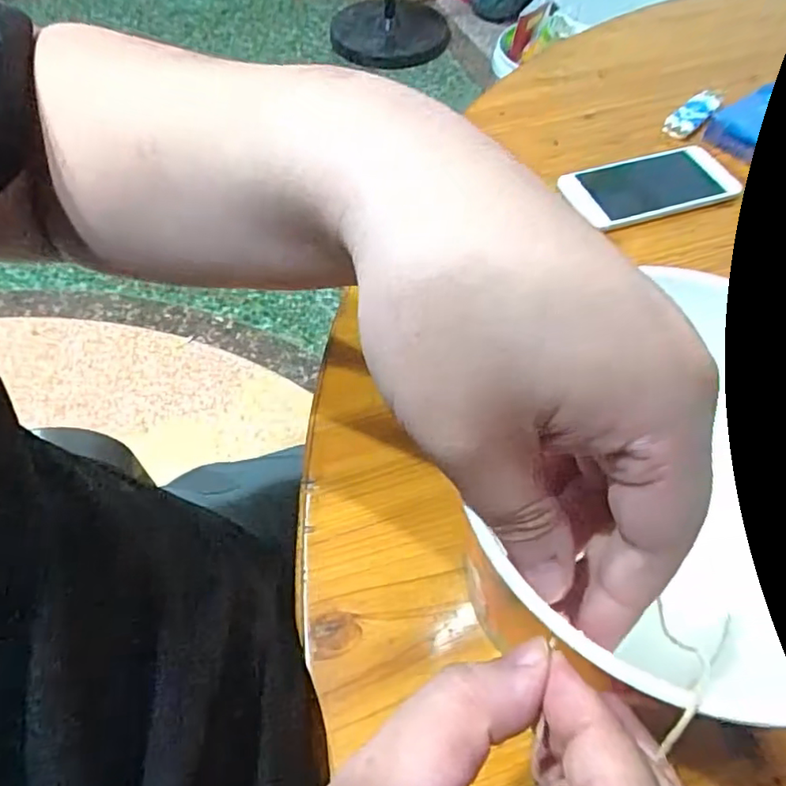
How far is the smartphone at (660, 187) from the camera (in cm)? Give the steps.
Opposite edges: (572, 206), (726, 169)
True size across the view ≈ 12.4 cm
Size in the image = √((726 - 572)² + (206 - 169)²) = 158 px
Focal length ≈ 590 px
Distance from the camera = focal length × true size / size in the image = 590 × 12.4 / 158 = 46.3 cm
